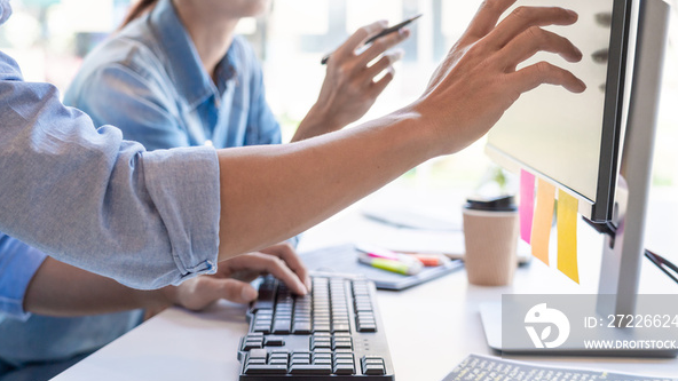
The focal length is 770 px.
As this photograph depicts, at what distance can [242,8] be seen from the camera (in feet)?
5.16

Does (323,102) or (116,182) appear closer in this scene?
(116,182)

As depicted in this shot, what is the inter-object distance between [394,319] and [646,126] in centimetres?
37

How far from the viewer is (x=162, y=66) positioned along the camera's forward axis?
58.7 inches

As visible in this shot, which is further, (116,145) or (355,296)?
(355,296)

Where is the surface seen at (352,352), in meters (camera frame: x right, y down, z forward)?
(0.01, 0.16, 0.75)

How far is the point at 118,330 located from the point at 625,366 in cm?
90

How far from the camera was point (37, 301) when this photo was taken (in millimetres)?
1079

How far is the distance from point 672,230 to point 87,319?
109cm

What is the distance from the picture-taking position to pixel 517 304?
0.97 m

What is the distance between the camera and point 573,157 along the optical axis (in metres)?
0.79

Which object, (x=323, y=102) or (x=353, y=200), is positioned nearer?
(x=353, y=200)

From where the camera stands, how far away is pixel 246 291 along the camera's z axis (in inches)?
37.4

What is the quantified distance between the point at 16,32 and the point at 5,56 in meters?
3.29

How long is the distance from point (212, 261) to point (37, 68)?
3405mm

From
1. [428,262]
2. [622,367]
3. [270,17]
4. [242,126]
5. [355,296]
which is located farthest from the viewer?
[270,17]

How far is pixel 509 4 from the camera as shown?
2.42 feet

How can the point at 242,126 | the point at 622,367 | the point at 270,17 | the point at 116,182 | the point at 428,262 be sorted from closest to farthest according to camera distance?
the point at 116,182 < the point at 622,367 < the point at 428,262 < the point at 242,126 < the point at 270,17

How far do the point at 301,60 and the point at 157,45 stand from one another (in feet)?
7.30

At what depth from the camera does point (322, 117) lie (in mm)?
1215

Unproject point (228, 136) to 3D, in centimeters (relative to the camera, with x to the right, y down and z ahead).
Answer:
(-25, -12, 176)

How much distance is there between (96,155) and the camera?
603 millimetres

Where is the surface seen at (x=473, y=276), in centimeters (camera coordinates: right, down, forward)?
(19, 12, 111)
